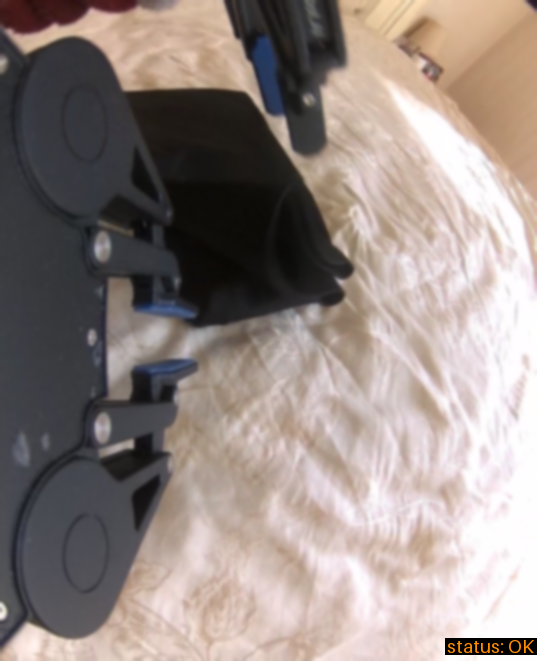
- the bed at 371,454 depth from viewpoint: 22.9 cm.
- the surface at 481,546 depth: 25.3 cm.
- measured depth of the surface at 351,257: 29.9 cm.
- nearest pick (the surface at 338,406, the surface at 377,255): The surface at 338,406.
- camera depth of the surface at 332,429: 22.6 cm.
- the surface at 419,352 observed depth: 28.8 cm.
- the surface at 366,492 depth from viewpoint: 21.9 cm.
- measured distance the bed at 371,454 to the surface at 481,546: 25.8 cm.
